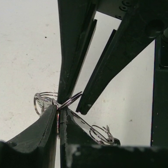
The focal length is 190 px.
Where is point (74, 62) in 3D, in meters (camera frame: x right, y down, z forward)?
(-0.006, -0.013, 0.116)

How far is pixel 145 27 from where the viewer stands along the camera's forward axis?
92 millimetres

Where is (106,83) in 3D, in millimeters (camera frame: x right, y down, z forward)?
(14, 0, 119)

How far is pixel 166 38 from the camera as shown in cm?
47.5

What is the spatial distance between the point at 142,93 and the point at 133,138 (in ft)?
0.343

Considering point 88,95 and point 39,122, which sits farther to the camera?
point 88,95

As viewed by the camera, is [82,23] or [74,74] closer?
[82,23]

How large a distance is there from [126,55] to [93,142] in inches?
2.02

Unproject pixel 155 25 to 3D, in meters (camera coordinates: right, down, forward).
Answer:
(0.032, -0.027, 0.091)

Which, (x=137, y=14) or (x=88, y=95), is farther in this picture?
(x=88, y=95)

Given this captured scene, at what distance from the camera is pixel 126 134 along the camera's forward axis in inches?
14.51

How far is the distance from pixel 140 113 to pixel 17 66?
0.338 metres

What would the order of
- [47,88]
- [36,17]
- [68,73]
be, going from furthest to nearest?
1. [36,17]
2. [47,88]
3. [68,73]

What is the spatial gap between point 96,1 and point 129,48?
31mm

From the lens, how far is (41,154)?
65mm

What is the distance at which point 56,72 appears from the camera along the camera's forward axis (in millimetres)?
479

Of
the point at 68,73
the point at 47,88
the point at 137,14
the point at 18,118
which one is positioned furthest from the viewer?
the point at 47,88

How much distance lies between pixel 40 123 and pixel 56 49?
447 millimetres

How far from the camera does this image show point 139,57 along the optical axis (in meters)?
0.477

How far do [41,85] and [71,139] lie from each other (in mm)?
391

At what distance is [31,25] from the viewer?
0.609 metres

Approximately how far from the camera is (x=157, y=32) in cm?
9.3

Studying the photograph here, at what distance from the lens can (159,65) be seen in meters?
0.450
